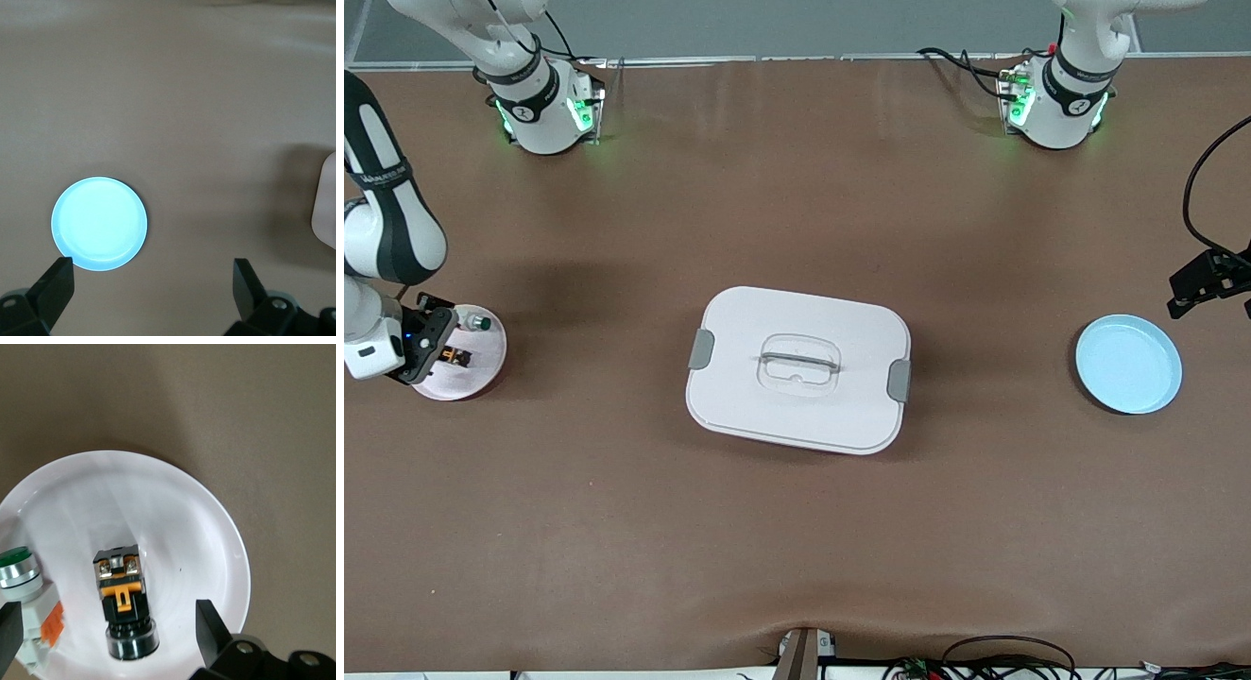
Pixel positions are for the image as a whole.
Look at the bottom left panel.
1. Tell me the sideways distance I'd have to cover to line up with the orange switch at [122, 600]. (Unit: inches) Reply in plain English.
I'd say 0.3 inches to the right.
2. Tell me the sideways distance I'd have to cover to line up with the small white plate at [188, 512]. (Unit: inches) Reply in plain English.
I'd say 2.0 inches to the right.
3. Tell me the sideways distance I'd have to cover to line up with the green cap at [13, 556]. (Unit: inches) Reply in plain English.
I'd say 2.6 inches to the left.
4. What's the approach distance from the fingertips to the orange switch at [122, 600], in inches? Reply in plain English.
0.7 inches from the fingertips.
5. To center the gripper's aim on the green cap at [13, 556], which vertical direction in the camera picture? Reply in plain English.
Shift up, then it points at the green cap at [13, 556].
6. In the direction the gripper is pointing, how far off is the green cap at [13, 556], in inches? Reply in plain English.
Approx. 1.4 inches.
